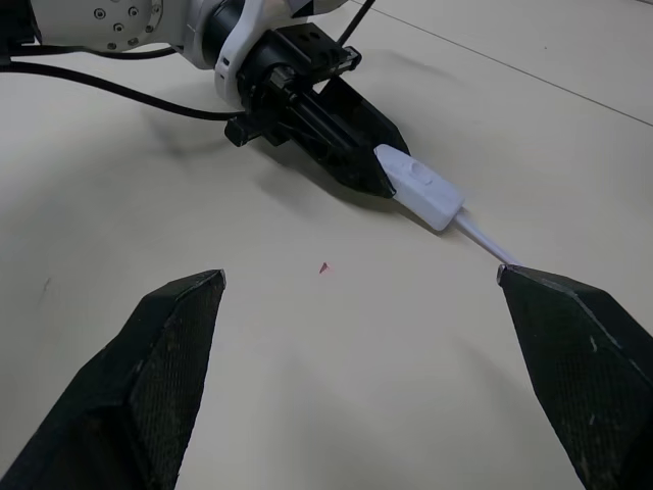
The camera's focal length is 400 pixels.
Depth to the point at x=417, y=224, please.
22.4 centimeters.
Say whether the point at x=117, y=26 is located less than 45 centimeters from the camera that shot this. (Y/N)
Y.
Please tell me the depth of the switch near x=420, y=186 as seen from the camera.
21.5 centimeters.
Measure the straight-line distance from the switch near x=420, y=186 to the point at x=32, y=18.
20.5 centimeters.
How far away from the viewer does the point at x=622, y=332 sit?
6.4 centimeters.
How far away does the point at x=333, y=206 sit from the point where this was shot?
23.6 centimeters.
